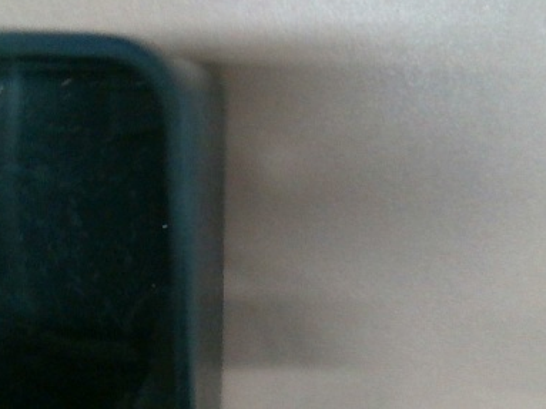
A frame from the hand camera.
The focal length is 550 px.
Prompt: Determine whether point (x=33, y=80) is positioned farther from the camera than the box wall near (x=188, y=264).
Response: Yes

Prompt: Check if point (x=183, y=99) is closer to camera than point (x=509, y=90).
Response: Yes

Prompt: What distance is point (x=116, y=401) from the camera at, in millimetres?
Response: 220

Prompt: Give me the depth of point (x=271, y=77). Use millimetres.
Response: 194

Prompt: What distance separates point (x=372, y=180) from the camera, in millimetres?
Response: 201

